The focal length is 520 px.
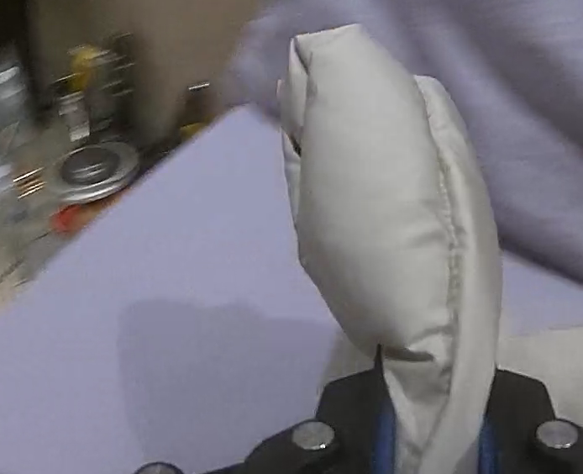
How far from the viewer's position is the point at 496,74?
32.3 cm

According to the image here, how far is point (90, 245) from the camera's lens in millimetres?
354

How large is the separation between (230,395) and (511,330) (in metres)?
0.194

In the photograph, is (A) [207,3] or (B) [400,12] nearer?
(B) [400,12]

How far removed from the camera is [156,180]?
402mm

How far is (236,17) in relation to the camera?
0.638 metres

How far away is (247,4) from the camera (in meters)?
0.616

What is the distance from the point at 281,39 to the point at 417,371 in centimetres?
37.5

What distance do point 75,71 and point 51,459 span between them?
64.4cm

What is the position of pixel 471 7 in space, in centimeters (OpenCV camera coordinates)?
(11.4, -15.4, 30.6)

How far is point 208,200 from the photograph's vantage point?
0.392m

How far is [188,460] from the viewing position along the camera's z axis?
26.3 centimetres

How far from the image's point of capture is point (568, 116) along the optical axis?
31.3cm

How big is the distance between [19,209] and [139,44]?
31.0cm

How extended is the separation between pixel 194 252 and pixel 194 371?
0.294 ft

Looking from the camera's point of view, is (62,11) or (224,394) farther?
(62,11)

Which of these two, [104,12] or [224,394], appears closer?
[224,394]

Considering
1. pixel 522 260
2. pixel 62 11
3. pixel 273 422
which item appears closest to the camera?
pixel 273 422

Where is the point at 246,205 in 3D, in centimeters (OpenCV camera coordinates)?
(-3.4, -2.3, 39.1)

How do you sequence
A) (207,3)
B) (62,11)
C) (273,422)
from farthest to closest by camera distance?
1. (62,11)
2. (207,3)
3. (273,422)

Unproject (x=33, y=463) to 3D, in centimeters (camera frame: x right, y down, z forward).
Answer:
(-15.6, 12.6, 25.1)

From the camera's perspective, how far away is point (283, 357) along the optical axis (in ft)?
1.015
